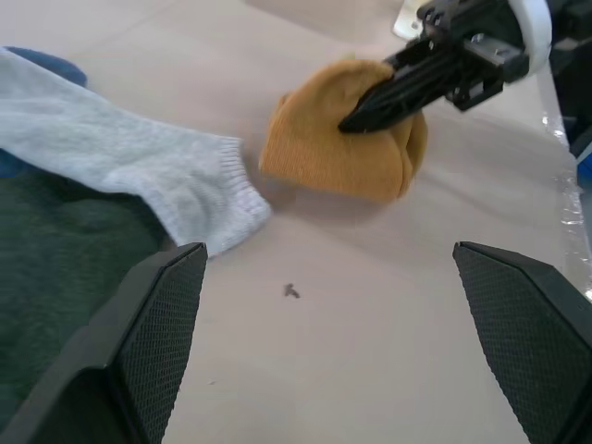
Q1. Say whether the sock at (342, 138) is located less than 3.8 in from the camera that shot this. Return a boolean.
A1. False

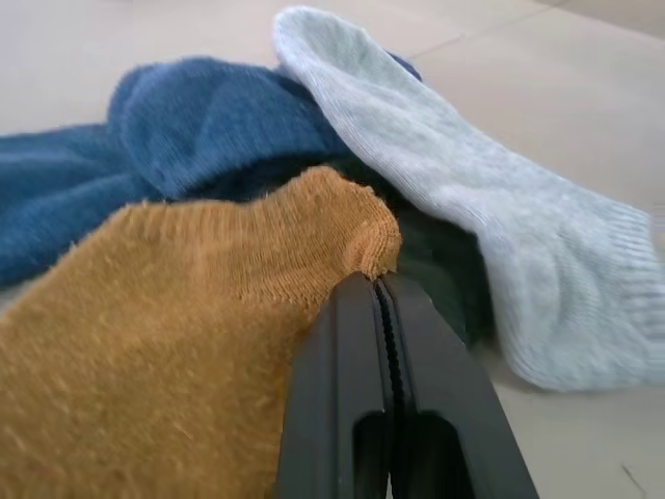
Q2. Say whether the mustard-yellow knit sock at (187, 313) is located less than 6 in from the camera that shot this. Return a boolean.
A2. True

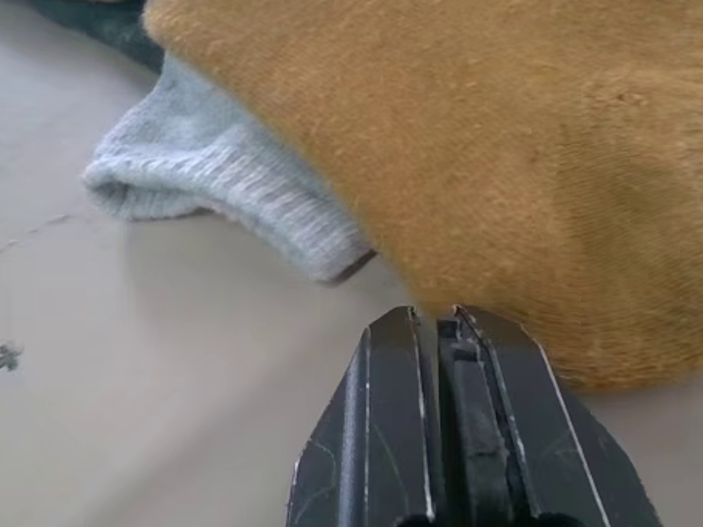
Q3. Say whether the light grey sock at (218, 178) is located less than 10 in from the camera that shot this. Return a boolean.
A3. True

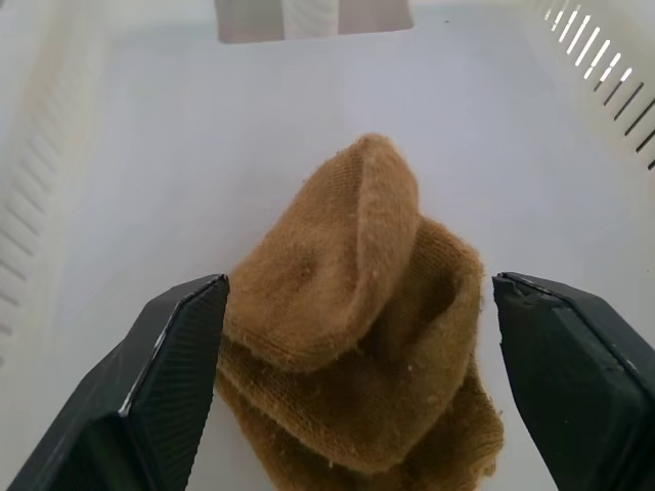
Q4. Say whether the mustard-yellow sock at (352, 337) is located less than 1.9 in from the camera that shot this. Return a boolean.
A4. False

